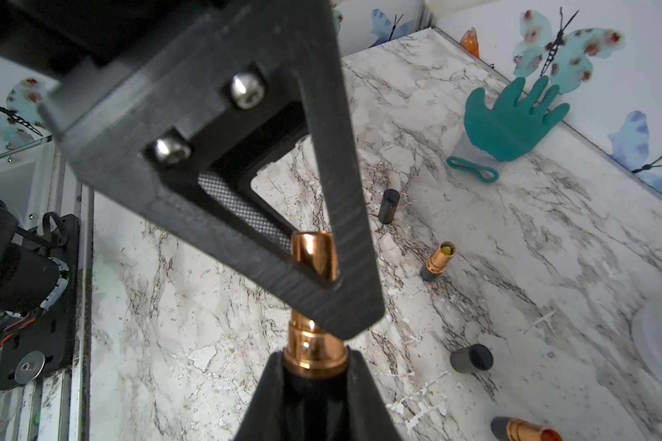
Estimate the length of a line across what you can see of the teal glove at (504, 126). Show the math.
Actual size ≈ 12.3 cm
Edge pixels: (471, 93), (529, 151)
Size in the image = sqrt((529 - 471)^2 + (151 - 93)^2) = 82 px
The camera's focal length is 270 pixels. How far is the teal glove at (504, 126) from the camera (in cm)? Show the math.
Depth = focal length * actual size / size in the image = 270 * 12.3 / 82 = 40.5 cm
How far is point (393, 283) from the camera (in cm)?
31.0
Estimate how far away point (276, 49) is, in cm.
5.1
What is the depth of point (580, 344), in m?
0.266
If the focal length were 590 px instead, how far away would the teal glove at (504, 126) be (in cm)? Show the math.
Depth = focal length * actual size / size in the image = 590 * 12.3 / 82 = 88.5 cm
